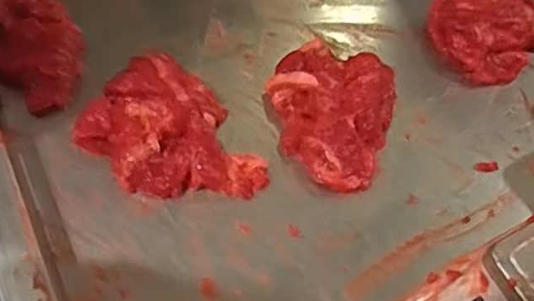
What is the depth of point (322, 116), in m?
0.65
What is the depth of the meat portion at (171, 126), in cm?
62.6
